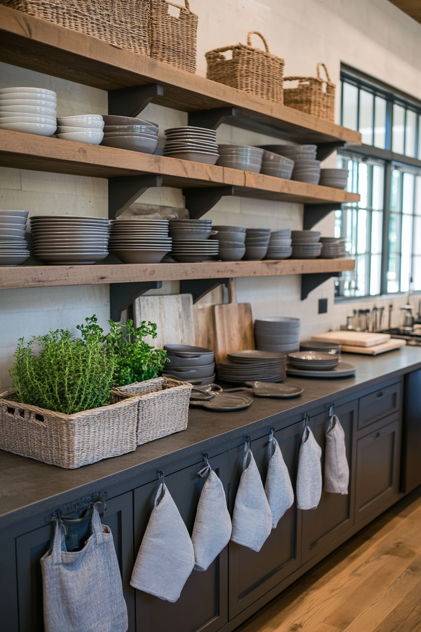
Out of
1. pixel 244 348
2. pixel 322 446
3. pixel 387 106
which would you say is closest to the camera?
pixel 322 446

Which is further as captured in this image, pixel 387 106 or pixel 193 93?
pixel 387 106

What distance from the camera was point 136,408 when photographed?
1833mm

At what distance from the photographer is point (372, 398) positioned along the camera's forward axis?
9.98 feet

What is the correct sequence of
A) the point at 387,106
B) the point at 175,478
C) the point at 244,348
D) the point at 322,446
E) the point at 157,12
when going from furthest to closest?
the point at 387,106 > the point at 244,348 > the point at 322,446 > the point at 157,12 > the point at 175,478

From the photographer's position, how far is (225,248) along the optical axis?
8.87ft

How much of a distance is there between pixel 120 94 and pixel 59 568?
170 cm

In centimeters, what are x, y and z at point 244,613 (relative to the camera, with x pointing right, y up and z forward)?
(12, -109, 226)

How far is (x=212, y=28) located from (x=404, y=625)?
2.75 m

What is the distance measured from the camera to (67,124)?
197cm

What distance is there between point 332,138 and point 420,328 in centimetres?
195

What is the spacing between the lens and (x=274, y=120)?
294 centimetres

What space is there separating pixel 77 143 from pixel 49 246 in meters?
0.34

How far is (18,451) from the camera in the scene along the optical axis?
5.90 ft

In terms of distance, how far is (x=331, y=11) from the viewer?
12.6 ft

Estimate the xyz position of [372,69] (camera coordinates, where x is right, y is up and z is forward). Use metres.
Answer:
(1.15, 1.75, 4.38)

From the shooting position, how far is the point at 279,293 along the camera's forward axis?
3.56 meters

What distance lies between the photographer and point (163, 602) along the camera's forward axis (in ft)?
6.22

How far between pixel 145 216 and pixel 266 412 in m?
0.98

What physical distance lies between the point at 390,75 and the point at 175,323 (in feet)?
9.94

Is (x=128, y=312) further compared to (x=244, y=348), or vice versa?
(x=244, y=348)

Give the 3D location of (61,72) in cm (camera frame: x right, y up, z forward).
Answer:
(-52, 85, 215)

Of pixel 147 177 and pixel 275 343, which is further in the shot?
pixel 275 343
